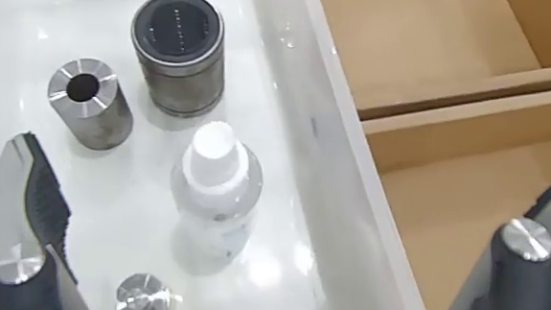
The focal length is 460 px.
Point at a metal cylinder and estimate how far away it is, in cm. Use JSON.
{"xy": [176, 29], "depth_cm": 26.6}
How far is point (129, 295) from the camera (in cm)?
21.7
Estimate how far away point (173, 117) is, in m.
0.31
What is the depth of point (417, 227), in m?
0.29
